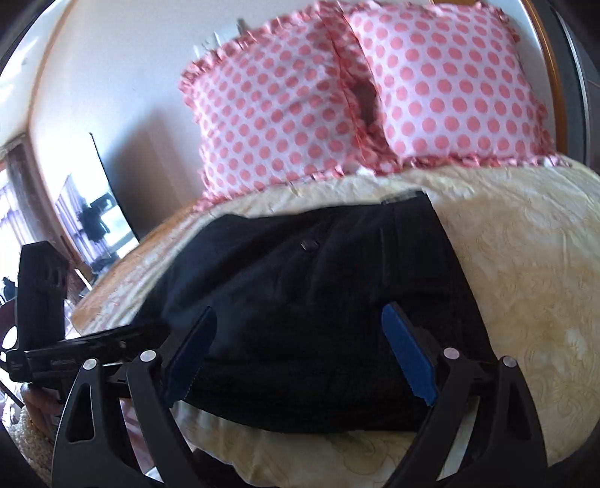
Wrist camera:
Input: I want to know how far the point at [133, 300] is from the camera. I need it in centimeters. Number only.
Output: 29.1
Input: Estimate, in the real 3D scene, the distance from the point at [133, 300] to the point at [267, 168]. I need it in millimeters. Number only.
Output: 385
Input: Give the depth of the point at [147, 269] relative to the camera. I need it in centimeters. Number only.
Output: 38.4
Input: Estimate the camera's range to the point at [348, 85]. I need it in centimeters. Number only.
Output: 43.4
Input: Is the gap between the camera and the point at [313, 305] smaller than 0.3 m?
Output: yes
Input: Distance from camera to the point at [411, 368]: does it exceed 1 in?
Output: yes
